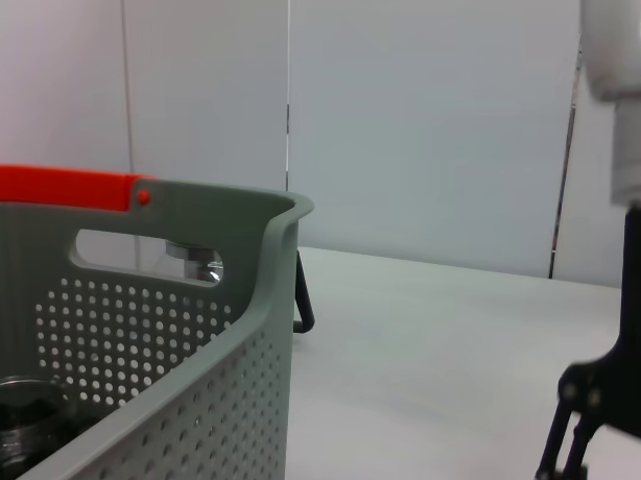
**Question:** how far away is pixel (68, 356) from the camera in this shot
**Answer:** It's about 428 millimetres away.

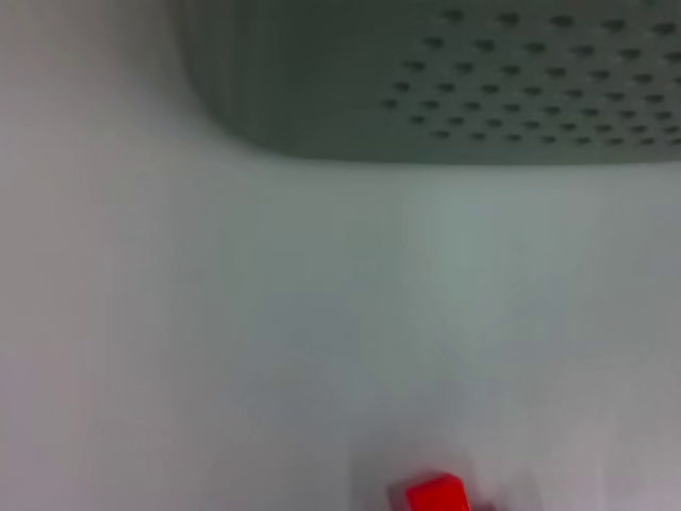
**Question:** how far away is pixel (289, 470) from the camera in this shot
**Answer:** It's about 192 millimetres away.

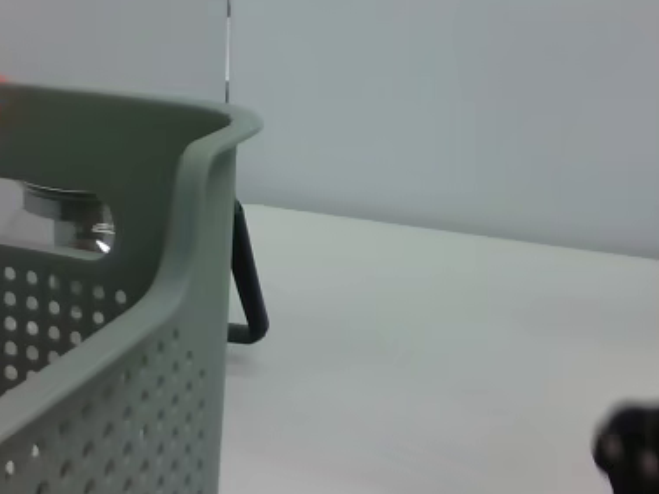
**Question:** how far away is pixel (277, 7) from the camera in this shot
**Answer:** It's about 906 millimetres away.

